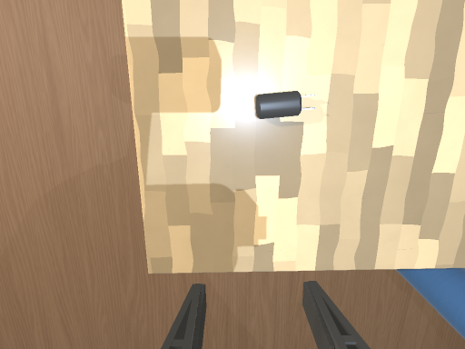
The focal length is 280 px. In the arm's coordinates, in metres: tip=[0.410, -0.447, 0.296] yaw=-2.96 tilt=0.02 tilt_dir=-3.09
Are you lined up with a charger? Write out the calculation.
Charger: at (280, 104)
Where the gripper would land: (235, 168)
Offset right in the picture ≈ 0.043 m
Offset up in the picture ≈ 0.069 m
Picture right, in the arm's axes = (cos(yaw), sin(yaw)) = (cos(-2.96), sin(-2.96)) = (-0.984, -0.181)
Picture up, in the arm's axes = (-sin(yaw), cos(yaw)) = (0.181, -0.984)
Move = offset right × picture right + offset up × picture up = 0.043 × (-0.984, -0.181) + 0.069 × (0.181, -0.984) = (-0.030, -0.076) m
New position = tip + move = (0.410, -0.447) + (-0.030, -0.076) = (0.380, -0.523) m
Length of the move = √((-0.030)² + (-0.076)²) = 0.082 m
Lined up (within 0.02 m)? 0.082 ≥ 0.02, so no
